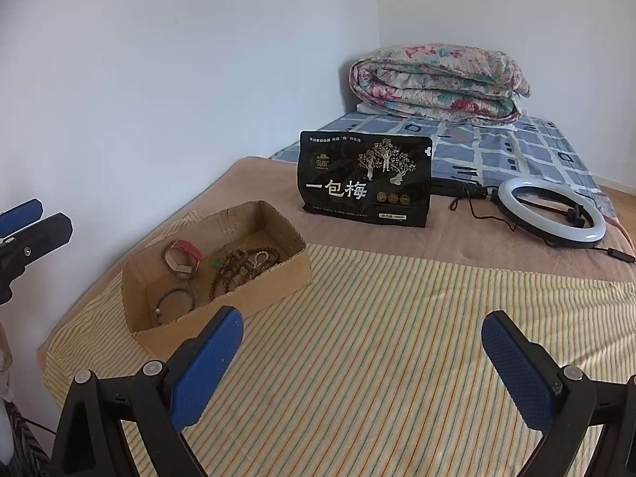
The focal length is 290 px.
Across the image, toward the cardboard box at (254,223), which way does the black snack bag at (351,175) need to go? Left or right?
left

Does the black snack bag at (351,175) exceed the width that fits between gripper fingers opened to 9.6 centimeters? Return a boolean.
true

